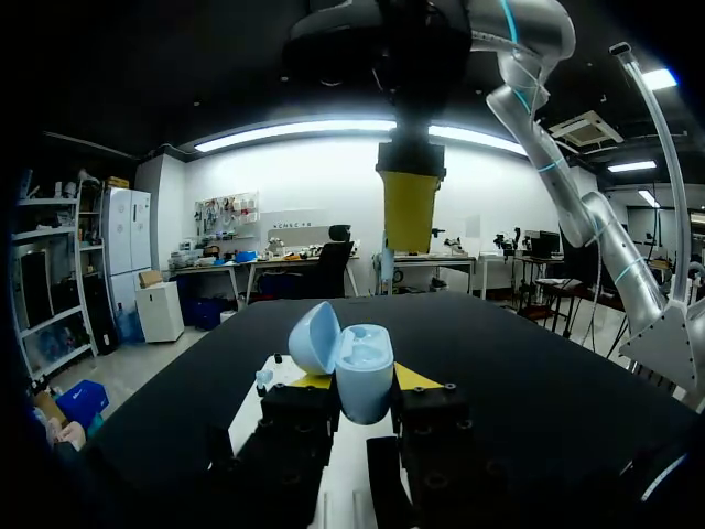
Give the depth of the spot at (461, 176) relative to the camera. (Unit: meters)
Around 2.993 m.
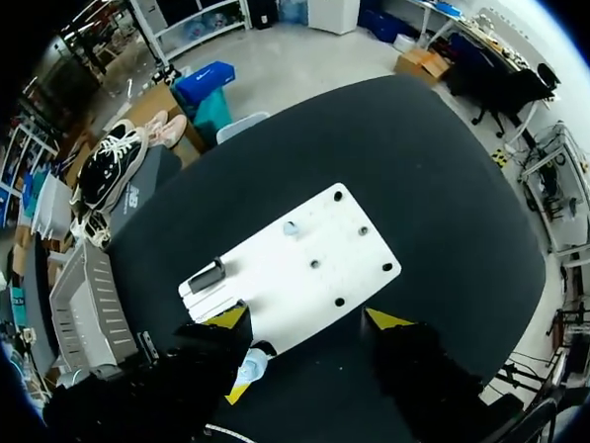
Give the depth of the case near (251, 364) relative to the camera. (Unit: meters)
Around 0.138 m.
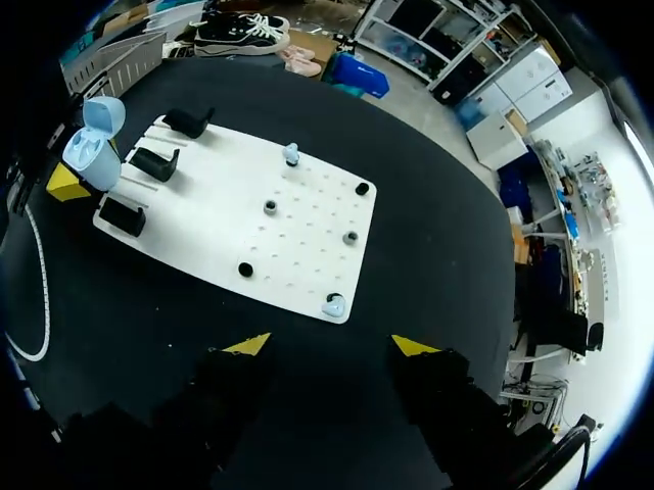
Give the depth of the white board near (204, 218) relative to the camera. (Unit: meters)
Around 0.169 m.
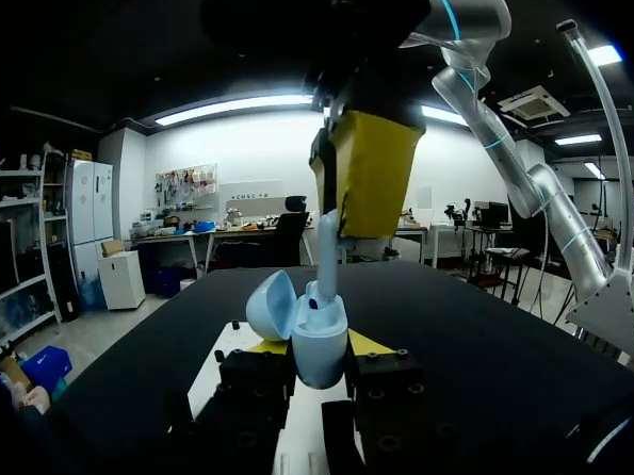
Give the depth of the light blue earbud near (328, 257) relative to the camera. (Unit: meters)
Around 0.080 m.
